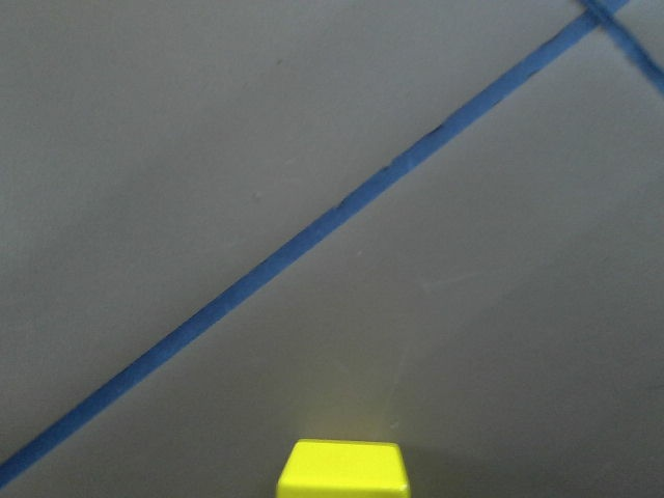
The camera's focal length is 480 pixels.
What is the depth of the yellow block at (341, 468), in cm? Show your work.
Actual size ≈ 5.0 cm
Opposite edges: (283, 468), (405, 468)
Size in the image = 405 - 283 = 122 px
Depth = focal length · actual size / size in the image = 480 · 5.0 / 122 = 19.7 cm
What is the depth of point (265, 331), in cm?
23.7
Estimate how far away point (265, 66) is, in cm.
24.6
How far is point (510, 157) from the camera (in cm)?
23.8
